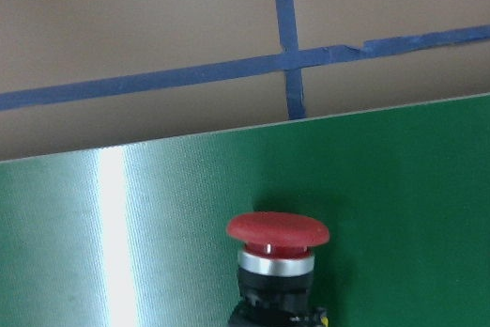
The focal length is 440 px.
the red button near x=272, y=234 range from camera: 6 in
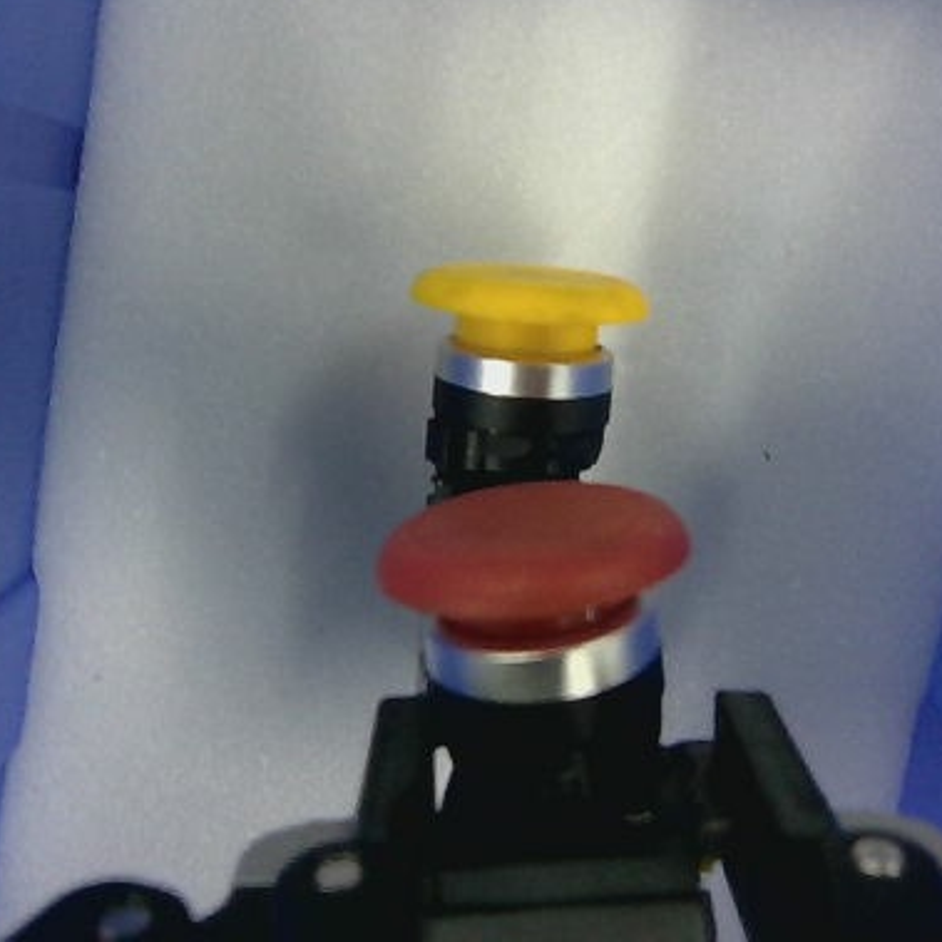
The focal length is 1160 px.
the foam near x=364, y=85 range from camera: 8 in
